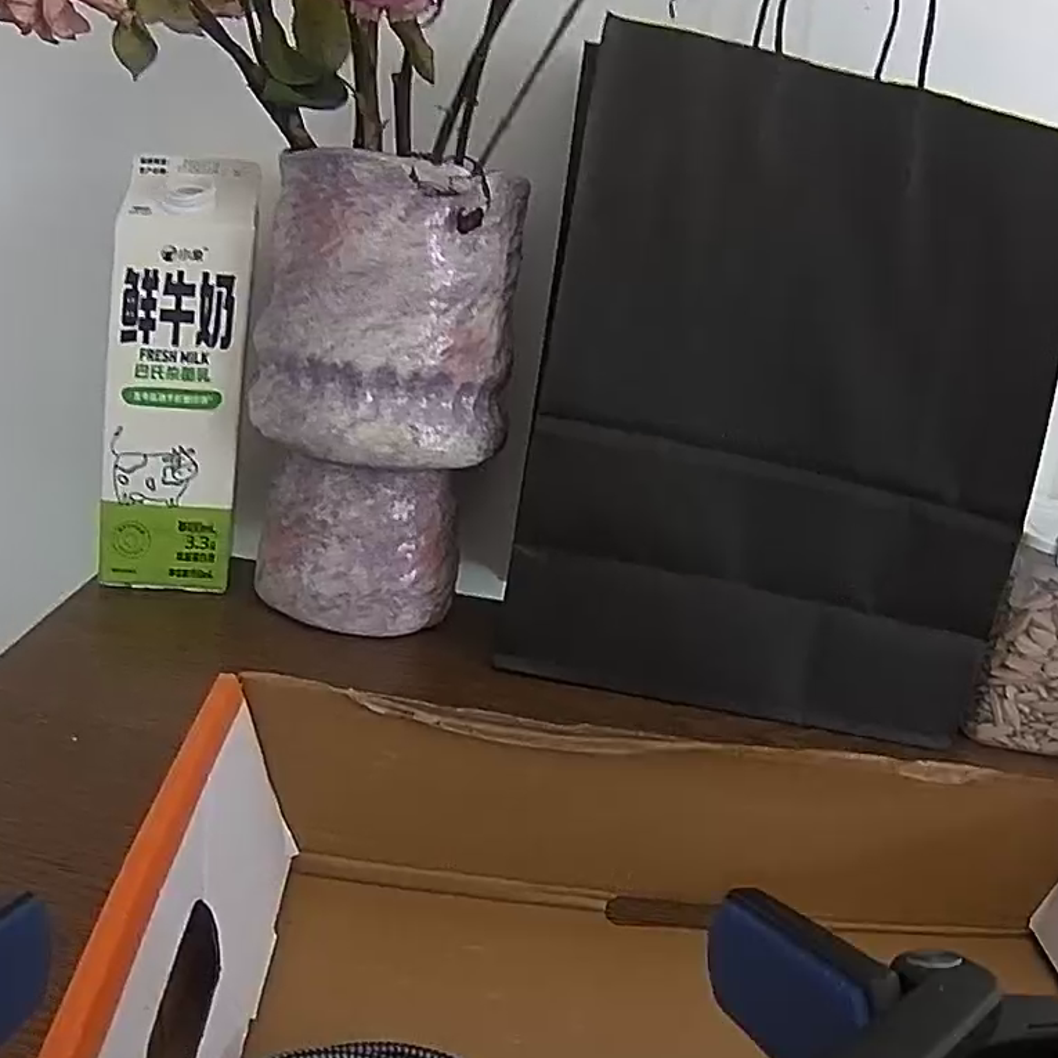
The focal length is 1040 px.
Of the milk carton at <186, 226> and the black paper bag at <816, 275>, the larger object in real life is the black paper bag.
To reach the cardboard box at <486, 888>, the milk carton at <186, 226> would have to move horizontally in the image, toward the right.
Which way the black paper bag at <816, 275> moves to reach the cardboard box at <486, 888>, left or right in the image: left.
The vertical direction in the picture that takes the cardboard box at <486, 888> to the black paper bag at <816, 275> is up.
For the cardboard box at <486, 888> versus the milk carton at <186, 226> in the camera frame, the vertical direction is down.
